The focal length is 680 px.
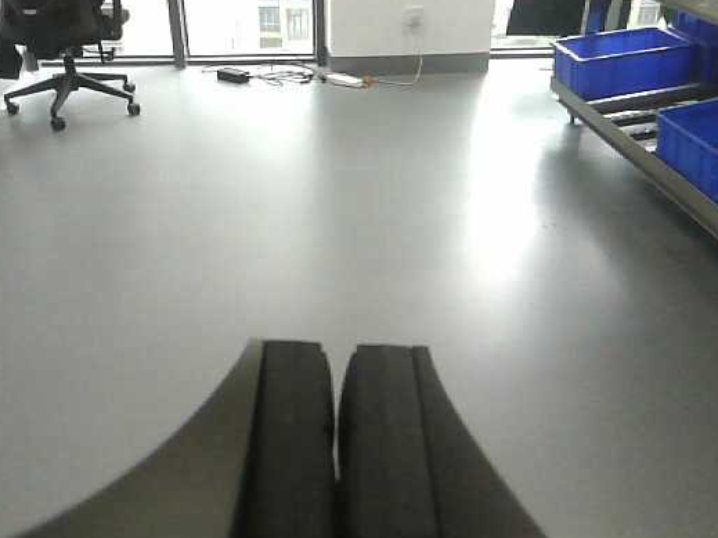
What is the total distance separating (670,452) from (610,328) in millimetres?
413

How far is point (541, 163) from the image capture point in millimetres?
2680

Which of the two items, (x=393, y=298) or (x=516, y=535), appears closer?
(x=516, y=535)

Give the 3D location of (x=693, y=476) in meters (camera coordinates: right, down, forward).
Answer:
(0.635, 0.394, 1.372)

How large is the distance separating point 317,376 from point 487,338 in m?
1.66

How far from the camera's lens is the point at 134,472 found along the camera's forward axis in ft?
0.26

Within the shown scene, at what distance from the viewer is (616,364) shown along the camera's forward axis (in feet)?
5.44

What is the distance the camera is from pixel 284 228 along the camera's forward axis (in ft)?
7.30

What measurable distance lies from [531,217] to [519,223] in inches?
2.31

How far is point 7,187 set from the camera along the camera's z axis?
8.173 feet

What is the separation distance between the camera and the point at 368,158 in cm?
273.3

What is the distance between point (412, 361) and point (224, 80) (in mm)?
3807

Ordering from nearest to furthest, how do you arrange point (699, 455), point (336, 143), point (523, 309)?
point (699, 455)
point (523, 309)
point (336, 143)

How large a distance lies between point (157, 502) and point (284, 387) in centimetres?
3.2

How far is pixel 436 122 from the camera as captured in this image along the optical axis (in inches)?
121.34

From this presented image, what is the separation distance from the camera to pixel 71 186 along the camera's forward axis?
98.62 inches

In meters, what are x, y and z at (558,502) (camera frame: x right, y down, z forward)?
(0.365, 0.430, 1.313)

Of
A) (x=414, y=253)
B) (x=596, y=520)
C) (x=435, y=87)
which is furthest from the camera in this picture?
(x=435, y=87)

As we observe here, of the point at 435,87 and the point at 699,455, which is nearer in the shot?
the point at 699,455

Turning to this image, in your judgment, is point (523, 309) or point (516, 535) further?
point (523, 309)

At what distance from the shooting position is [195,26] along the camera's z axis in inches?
153.90

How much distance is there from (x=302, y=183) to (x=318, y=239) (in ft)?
1.46

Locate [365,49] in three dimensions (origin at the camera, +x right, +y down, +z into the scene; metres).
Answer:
(0.038, -1.220, 3.754)
